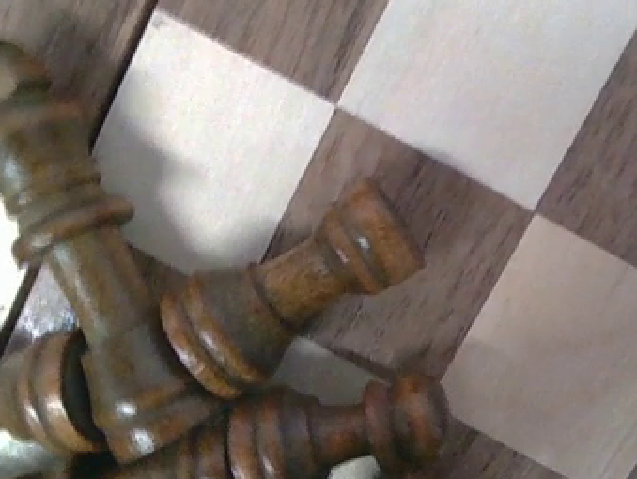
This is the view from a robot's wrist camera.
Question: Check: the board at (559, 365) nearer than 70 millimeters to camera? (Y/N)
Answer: N

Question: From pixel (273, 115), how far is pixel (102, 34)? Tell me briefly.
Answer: Going straight from pixel (273, 115) to pixel (102, 34) covers 26 millimeters.

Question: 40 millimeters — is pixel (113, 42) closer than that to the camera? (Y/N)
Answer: N

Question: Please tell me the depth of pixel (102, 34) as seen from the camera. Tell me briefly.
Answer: From the lens, pixel (102, 34) is about 105 millimeters away.

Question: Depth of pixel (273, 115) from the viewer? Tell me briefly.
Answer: Seen from the camera, pixel (273, 115) lies at a depth of 101 millimeters.

